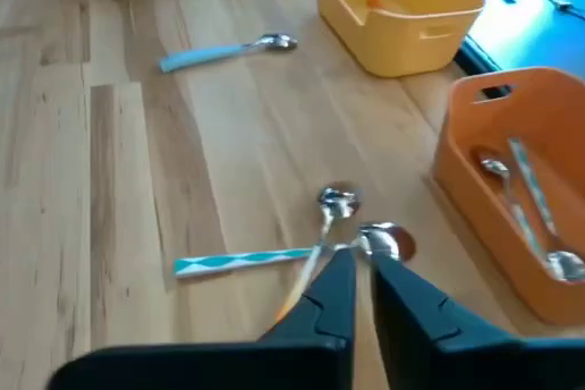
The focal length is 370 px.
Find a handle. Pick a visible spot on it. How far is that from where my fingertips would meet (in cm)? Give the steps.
Where the fingertips would meet: pixel (371, 264), depth ≈ 10.9 cm
Handle: pixel (211, 264), depth ≈ 25.2 cm
Ahead = object depth − fingertip depth = 25.2 − 10.9 = 14.3 cm
Right of the fingertips ≈ -9.6 cm
Down from the fingertips ≈ 2.5 cm
Total distance = √(ahead² + right² + down²) = √(14.3² + (-9.6)² + 2.5²) = 17.4 cm
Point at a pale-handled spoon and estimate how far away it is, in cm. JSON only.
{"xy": [567, 262], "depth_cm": 28.6}
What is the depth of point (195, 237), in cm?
26.8
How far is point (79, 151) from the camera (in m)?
0.300
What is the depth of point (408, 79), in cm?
42.6
